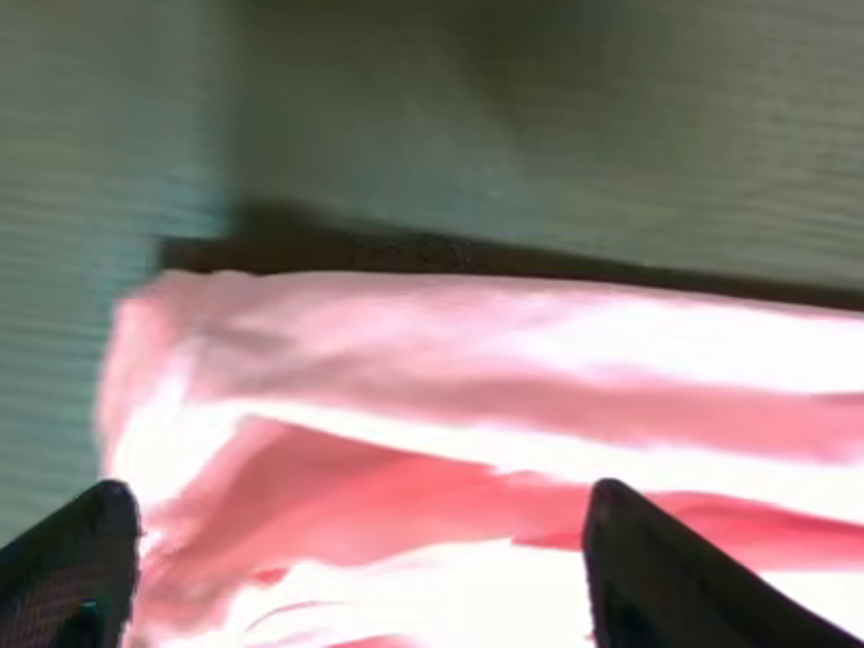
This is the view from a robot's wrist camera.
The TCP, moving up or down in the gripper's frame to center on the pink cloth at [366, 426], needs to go 0.026 m down.
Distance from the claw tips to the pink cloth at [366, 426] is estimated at 0.058 m.
